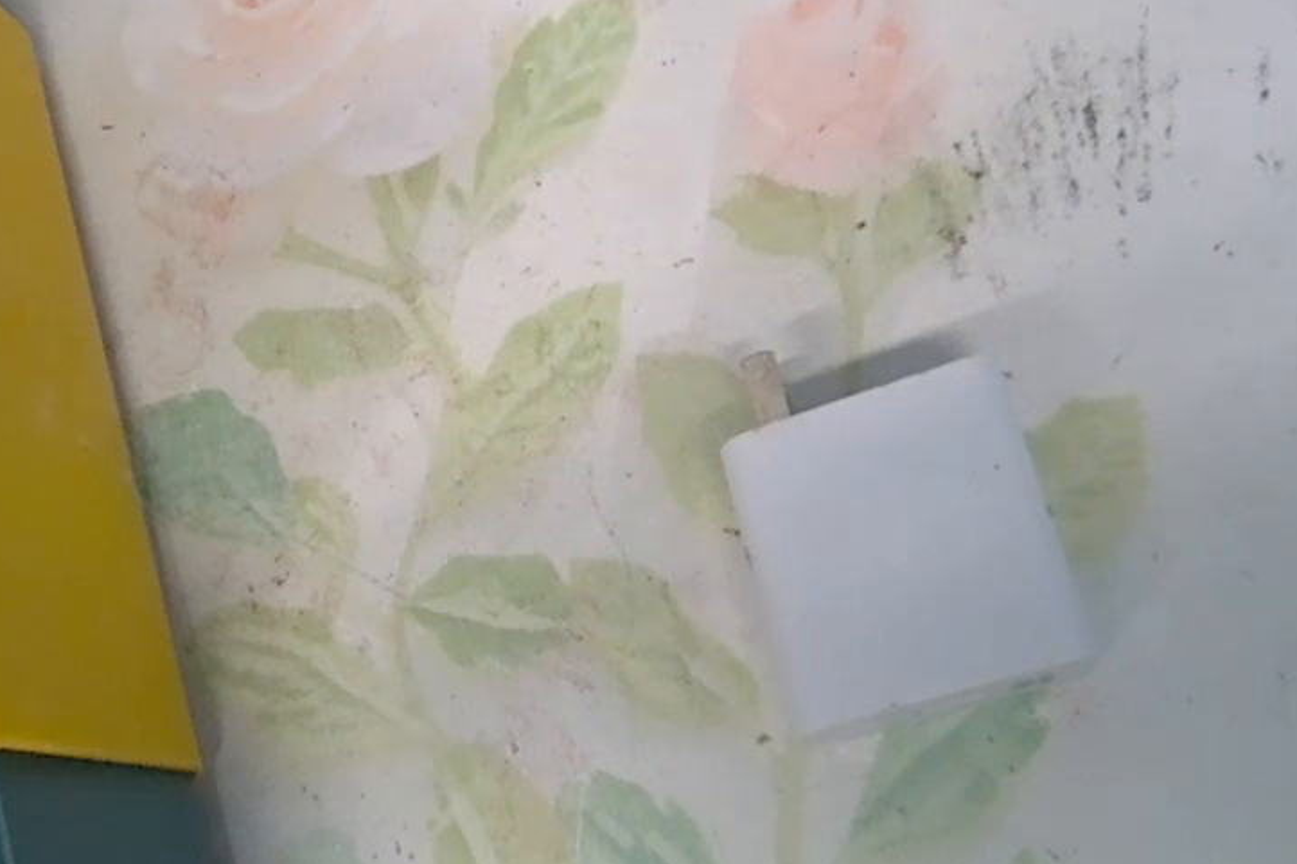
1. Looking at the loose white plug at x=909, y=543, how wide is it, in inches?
1.9
